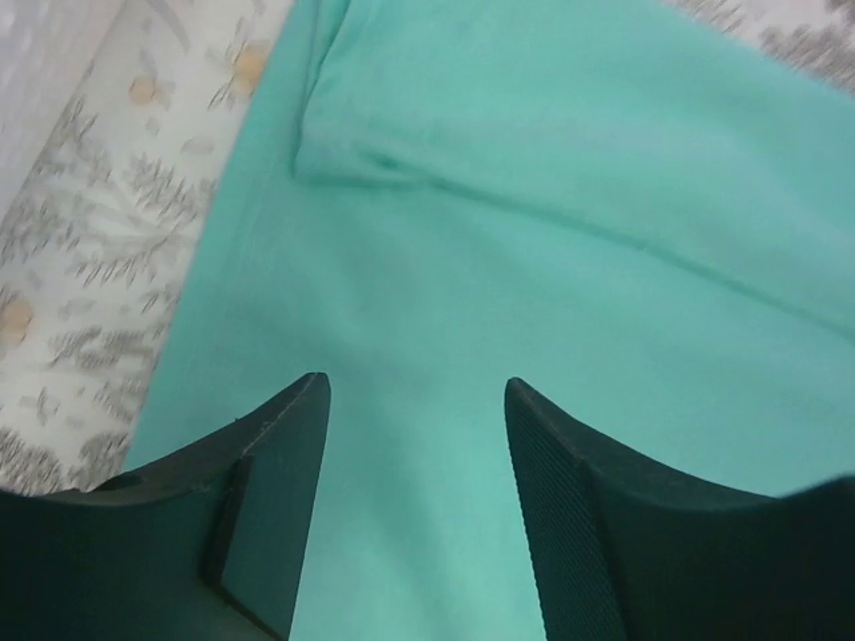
| gripper tip distance to the cloth at (456, 212) (centimetres) | 10 |
